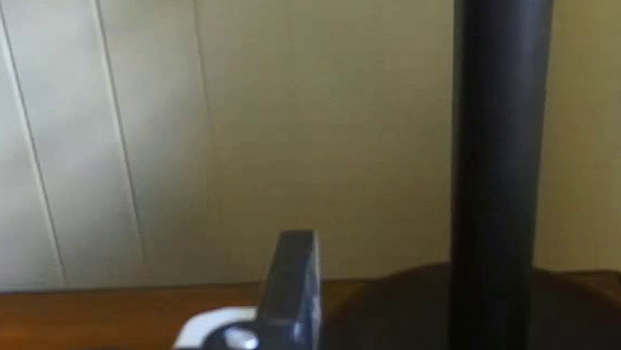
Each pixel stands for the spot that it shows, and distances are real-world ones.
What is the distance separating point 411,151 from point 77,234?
0.337 meters

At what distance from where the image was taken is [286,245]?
0.497 ft

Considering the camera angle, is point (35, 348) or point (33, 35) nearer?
point (35, 348)

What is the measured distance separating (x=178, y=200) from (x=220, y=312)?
1.327ft

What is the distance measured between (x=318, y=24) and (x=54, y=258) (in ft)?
1.162

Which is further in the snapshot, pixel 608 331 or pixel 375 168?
pixel 375 168

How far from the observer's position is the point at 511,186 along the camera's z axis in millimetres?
276

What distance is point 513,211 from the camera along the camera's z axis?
28.1cm

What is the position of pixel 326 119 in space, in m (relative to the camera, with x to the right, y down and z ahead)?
(0.017, -0.053, 0.762)

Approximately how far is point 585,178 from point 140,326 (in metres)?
0.360

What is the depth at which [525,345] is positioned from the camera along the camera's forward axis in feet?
1.027

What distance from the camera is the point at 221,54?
2.394 feet

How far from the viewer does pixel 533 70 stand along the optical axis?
0.840 ft

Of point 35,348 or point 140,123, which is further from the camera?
point 140,123

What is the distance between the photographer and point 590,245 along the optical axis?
0.595 metres

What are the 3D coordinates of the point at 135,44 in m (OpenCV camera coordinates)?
(-0.152, -0.115, 0.724)

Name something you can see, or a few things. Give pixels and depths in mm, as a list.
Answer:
- slim black pole (502,30): 248 mm

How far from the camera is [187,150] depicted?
30.50 inches
